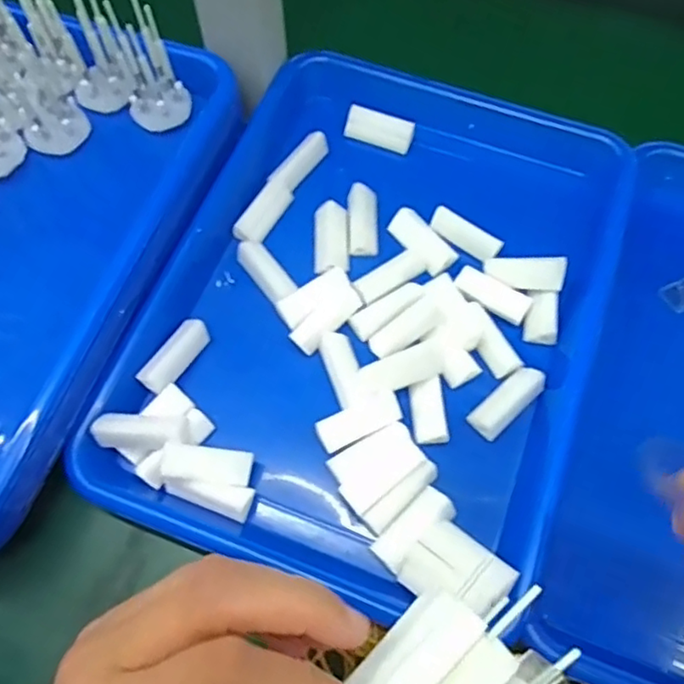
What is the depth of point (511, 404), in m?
0.34
